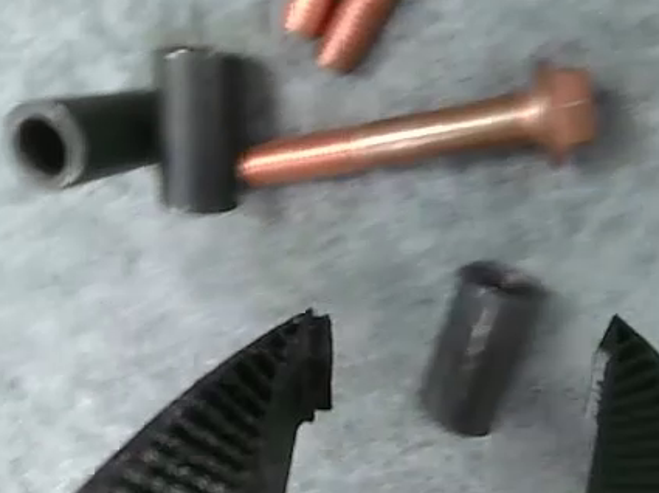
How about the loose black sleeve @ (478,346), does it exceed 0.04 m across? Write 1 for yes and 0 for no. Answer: 0
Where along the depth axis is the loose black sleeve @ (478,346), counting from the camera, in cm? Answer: 14.1 cm
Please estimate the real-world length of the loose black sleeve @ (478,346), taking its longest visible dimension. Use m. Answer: 0.036 m
